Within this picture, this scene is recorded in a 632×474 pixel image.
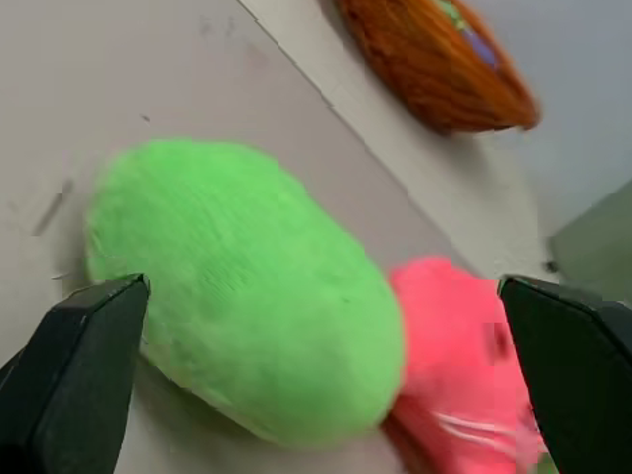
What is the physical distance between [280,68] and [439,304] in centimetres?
18.5

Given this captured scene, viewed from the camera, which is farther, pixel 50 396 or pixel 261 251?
pixel 261 251

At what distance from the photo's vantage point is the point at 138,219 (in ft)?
0.44

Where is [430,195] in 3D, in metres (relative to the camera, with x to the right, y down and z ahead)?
(0.079, -0.029, 0.382)

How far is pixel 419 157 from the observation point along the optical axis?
1.343ft

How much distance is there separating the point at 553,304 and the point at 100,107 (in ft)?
0.52

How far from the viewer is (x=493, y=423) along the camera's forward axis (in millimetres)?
187

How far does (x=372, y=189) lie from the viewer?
12.44 inches

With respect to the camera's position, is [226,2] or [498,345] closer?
[498,345]

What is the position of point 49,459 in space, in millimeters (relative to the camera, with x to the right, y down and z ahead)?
(-31, 26, 58)

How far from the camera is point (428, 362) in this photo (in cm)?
18.5

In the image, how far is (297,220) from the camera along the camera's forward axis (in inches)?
5.84

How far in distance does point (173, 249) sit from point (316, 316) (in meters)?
0.04

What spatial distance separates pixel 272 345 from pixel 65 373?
0.223 feet

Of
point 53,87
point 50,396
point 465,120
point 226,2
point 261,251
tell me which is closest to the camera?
point 50,396

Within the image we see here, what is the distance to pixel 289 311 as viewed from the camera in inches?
5.17

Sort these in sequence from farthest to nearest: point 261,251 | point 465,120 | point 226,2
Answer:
point 465,120
point 226,2
point 261,251

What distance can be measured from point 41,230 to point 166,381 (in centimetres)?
5.3

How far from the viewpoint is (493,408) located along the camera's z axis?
188 mm

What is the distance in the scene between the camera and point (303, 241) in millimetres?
145

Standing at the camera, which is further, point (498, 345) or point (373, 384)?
point (498, 345)

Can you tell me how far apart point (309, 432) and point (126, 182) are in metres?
0.08

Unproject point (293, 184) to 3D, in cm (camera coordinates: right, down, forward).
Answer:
(-0.7, -1.6, 16.2)
